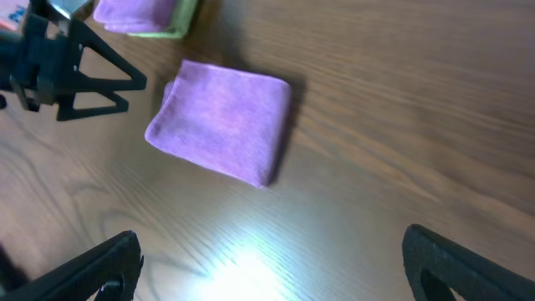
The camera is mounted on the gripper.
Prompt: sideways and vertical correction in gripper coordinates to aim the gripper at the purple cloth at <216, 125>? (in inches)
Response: 2.2 inches to the left / 1.2 inches down.

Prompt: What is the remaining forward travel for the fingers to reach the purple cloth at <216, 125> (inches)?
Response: Approximately 8.4 inches.

